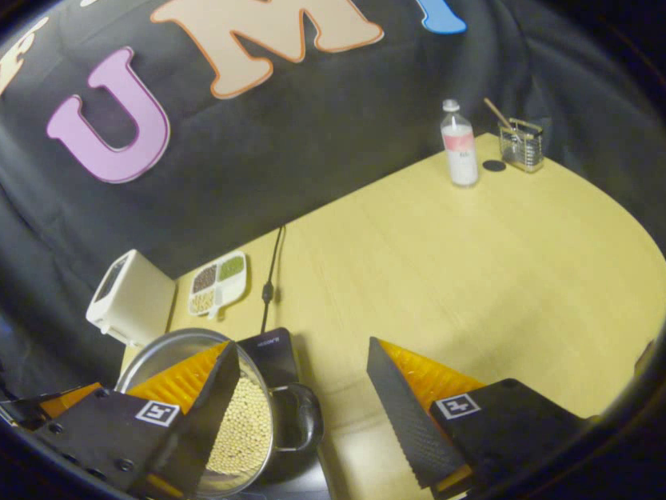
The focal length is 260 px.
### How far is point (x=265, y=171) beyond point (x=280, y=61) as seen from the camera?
It's 15.0 cm farther away.

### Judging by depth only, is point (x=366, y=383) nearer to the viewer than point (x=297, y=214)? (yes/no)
Yes

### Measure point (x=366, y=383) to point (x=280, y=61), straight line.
~57.9 cm

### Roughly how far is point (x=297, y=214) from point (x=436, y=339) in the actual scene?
They're about 42.1 cm apart.

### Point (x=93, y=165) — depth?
Approximately 30.2 cm.

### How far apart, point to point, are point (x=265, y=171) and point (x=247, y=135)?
About 9.3 cm.

